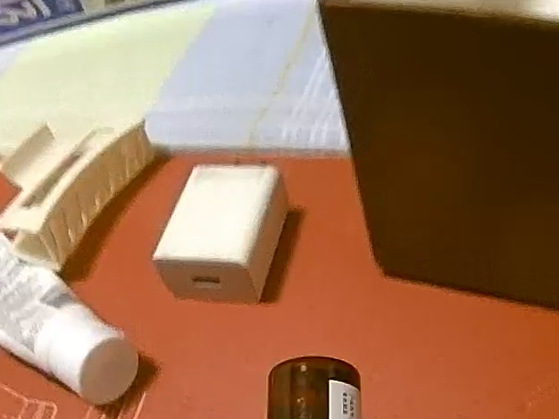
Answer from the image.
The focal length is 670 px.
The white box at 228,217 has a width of 4.4 cm.
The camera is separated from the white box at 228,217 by 25.8 cm.
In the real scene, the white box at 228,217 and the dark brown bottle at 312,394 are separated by 13.5 cm, point to point.
